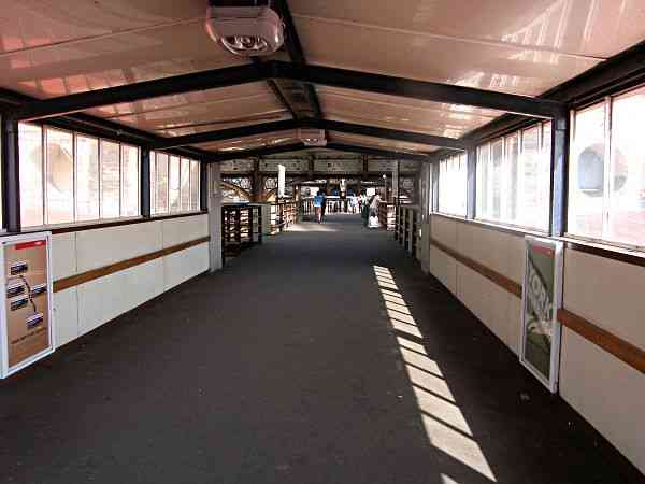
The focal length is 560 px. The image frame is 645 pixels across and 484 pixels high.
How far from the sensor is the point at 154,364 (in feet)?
17.4

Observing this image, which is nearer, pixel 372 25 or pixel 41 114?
pixel 372 25

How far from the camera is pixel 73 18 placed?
3.61m

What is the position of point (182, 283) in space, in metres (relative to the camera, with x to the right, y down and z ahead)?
(-2.52, 0.74, 10.09)

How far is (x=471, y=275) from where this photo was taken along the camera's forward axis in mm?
7684

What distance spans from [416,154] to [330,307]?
584 centimetres

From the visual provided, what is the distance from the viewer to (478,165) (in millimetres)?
8523

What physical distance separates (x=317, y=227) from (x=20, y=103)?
22592 mm

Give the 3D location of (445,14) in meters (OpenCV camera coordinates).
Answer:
(0.78, -1.43, 3.54)

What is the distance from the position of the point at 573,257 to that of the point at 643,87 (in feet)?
4.11

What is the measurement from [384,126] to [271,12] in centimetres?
573

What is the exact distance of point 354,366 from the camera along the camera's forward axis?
5227 mm

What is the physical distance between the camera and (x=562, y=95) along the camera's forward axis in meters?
4.75

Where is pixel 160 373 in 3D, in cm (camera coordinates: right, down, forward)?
(-144, 117, 499)

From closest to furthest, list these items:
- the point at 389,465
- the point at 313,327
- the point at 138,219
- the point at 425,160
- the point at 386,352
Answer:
the point at 389,465, the point at 386,352, the point at 313,327, the point at 138,219, the point at 425,160

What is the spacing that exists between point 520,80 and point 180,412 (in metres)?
3.82

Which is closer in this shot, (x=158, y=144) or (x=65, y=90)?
(x=65, y=90)

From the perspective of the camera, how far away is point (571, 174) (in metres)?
4.74

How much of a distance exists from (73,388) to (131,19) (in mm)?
2905

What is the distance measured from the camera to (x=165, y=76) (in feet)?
17.8

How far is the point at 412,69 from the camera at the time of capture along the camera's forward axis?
16.6ft

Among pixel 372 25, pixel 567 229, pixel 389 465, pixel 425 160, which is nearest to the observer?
pixel 389 465

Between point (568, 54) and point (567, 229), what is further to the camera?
point (567, 229)
